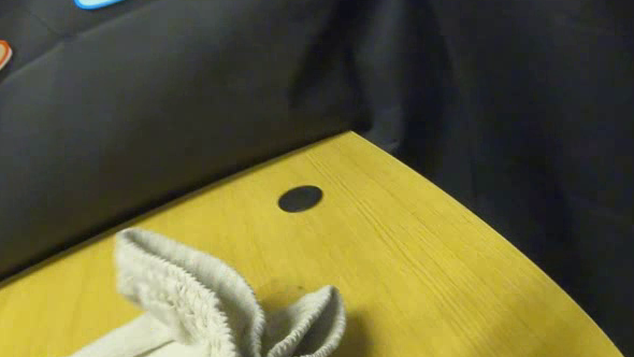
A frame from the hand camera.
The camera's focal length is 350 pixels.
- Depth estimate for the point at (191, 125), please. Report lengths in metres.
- Somewhere near 0.483 metres.
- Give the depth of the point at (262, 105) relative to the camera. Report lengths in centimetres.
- I'd estimate 51.4 centimetres.
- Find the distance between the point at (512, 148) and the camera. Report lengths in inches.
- I'd say 20.5 inches.
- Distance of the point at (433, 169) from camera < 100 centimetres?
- Yes.
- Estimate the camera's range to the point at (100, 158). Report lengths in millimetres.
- The camera is 448 millimetres from the point at (100, 158).
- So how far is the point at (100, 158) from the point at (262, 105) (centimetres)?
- roughly 26.3 centimetres
